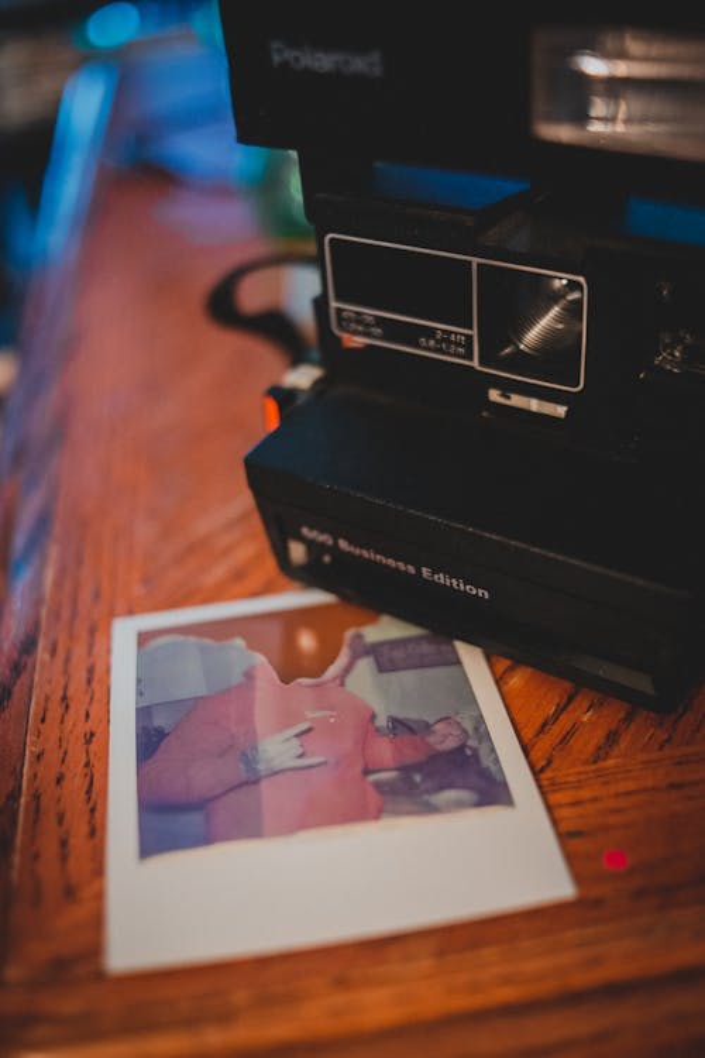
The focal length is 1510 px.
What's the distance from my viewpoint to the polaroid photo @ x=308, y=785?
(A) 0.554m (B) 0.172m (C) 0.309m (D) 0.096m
C
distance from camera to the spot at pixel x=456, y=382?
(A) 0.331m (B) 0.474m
A
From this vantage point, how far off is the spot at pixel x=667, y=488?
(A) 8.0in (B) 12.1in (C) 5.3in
B
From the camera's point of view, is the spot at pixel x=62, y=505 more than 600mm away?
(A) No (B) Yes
A
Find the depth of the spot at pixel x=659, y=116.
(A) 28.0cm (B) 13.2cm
A
